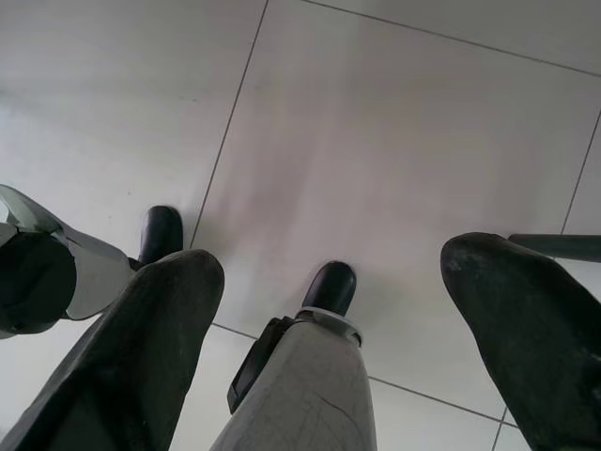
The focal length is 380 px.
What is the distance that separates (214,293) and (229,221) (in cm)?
54.9

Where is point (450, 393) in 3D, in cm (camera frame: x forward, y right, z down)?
(60.7, 24.4, 27.8)

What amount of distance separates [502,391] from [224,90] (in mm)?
642

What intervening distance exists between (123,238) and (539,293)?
687mm

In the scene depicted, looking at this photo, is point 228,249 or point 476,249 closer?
point 476,249

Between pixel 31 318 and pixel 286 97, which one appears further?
pixel 286 97

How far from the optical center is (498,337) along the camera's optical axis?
79 millimetres

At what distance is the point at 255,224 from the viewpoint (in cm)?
63.8

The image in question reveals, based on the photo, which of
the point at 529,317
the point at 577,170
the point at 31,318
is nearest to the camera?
the point at 529,317

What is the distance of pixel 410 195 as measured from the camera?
24.21 inches

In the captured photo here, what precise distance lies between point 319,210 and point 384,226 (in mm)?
109

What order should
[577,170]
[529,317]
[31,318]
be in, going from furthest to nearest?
[577,170] → [31,318] → [529,317]

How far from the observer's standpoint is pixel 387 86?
24.38 inches

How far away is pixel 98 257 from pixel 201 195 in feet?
0.896

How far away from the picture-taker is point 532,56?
607 millimetres

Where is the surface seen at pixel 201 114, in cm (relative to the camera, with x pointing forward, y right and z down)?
(64.8, -16.8, -18.3)

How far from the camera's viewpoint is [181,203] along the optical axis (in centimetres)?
65.0

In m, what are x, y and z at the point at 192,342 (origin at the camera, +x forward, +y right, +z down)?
(0.084, -0.024, 0.027)

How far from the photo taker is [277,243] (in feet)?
2.081

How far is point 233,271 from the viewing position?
25.22 inches

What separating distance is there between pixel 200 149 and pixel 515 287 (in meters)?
0.627

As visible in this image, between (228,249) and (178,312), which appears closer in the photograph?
(178,312)

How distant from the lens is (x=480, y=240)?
3.71 inches
